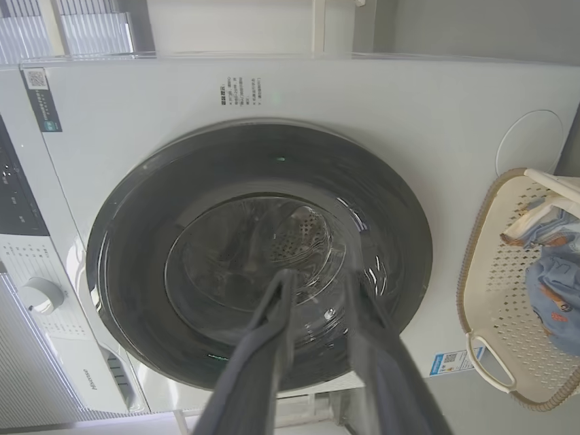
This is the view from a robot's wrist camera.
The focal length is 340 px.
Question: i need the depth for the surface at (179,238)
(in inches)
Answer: It's about 17.4 in away.

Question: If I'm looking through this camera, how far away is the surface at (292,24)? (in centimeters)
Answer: 107.6 cm, roughly.

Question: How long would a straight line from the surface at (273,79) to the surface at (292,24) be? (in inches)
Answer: Looks like 33.1 in.

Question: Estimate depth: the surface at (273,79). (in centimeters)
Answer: Somewhere near 37.4 cm.

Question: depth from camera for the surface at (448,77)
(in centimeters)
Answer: Depth: 38.7 cm.

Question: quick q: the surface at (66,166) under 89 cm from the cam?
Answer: yes

